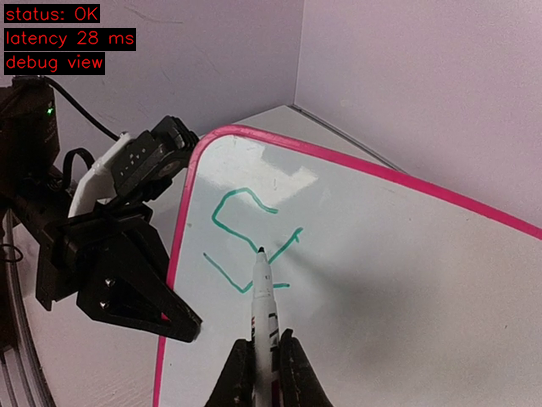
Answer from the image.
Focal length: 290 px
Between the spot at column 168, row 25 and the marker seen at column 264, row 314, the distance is 52.7 cm.
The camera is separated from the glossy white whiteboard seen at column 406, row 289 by 13.1 cm.
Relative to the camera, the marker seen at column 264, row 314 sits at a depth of 9.8 cm.
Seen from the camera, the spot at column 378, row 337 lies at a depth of 13.7 cm.
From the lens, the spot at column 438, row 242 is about 12.3 cm away.
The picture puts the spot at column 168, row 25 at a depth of 44.1 cm.
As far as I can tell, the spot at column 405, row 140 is 56.5 cm from the camera.
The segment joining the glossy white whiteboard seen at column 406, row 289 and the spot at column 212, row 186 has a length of 11.3 cm.
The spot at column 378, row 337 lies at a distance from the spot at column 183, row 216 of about 12.5 cm.
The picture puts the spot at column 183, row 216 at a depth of 15.7 cm.
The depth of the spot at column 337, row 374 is 14.7 cm.
